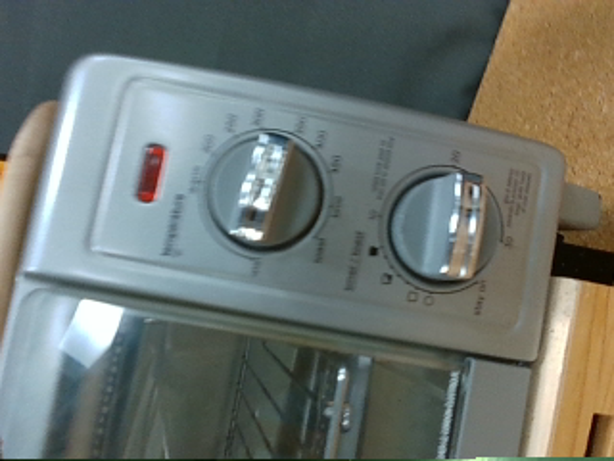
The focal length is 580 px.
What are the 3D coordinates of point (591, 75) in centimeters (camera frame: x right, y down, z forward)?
(15.1, -8.4, 32.5)

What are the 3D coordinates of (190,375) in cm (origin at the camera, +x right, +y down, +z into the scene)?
(-4.3, 5.0, 20.2)

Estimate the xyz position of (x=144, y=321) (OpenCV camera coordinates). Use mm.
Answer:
(-57, 31, 196)

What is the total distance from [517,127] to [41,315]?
30.9 cm

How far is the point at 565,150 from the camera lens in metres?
0.334

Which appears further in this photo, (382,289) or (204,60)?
(204,60)

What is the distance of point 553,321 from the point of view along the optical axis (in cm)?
20.6

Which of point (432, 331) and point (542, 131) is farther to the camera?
point (542, 131)

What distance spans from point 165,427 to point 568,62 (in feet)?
0.976

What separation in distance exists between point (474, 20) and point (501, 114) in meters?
0.091

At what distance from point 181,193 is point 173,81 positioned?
38 mm

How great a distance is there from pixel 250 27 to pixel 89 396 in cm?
33.0

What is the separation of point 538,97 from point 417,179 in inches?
8.32

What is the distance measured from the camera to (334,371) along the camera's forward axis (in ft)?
0.664

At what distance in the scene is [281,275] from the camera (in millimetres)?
193

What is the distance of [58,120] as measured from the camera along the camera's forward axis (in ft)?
0.661

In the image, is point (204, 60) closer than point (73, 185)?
No

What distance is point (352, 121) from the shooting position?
0.649 ft

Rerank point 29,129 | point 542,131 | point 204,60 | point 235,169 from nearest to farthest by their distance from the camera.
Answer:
1. point 235,169
2. point 29,129
3. point 542,131
4. point 204,60

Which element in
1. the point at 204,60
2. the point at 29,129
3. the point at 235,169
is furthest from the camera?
the point at 204,60

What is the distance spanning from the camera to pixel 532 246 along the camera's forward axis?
0.674 ft

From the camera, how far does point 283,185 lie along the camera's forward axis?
7.25 inches

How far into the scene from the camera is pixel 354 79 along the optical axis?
463mm
